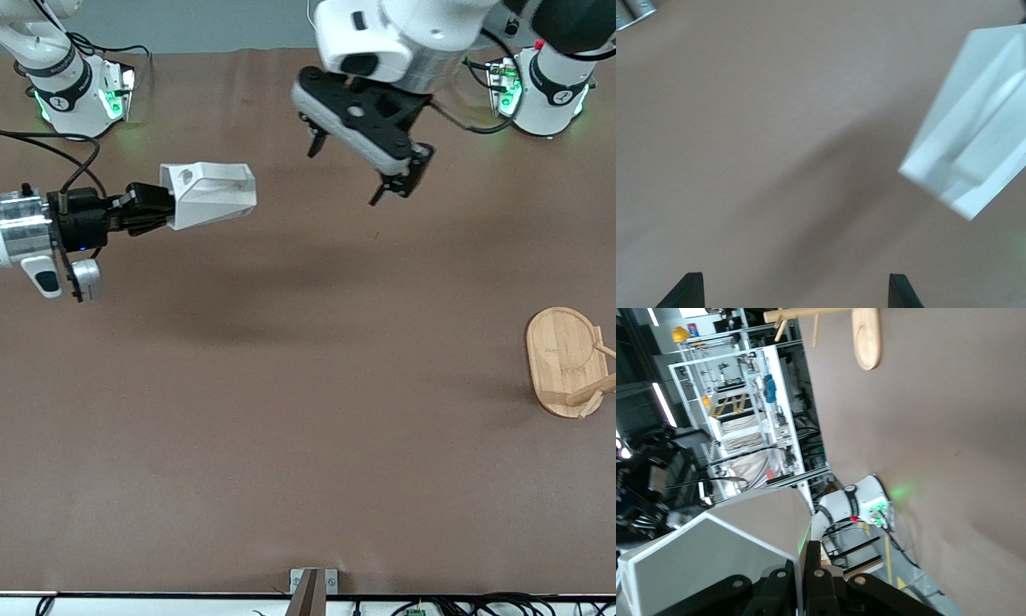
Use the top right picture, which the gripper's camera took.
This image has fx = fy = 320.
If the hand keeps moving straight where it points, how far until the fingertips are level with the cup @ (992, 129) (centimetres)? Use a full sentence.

Depth-wise, along the approach, the cup @ (992, 129) lies in front of the fingers by 8.6 cm.

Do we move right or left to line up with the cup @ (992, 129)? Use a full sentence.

Relative to the gripper, the cup @ (992, 129) is on the right.

